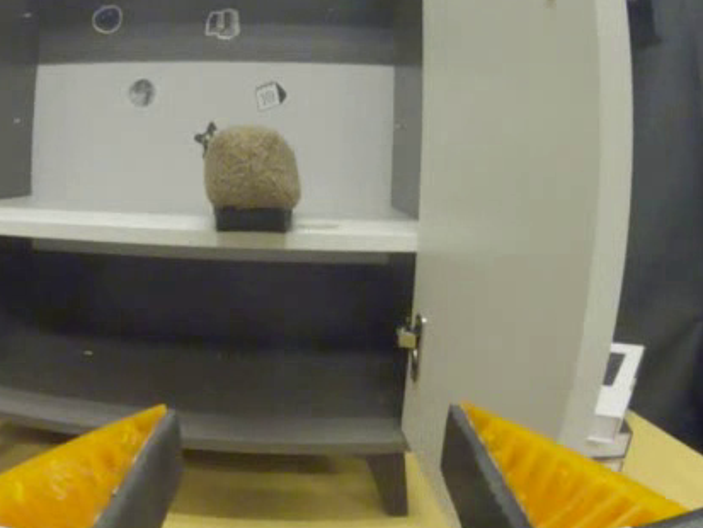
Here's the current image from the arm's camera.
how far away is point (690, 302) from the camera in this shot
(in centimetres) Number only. 102.6
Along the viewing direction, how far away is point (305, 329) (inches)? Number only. 27.0
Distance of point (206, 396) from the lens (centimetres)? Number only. 49.2
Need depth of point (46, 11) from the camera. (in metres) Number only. 0.597
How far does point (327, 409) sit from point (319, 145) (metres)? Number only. 0.375
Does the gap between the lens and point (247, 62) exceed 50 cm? yep
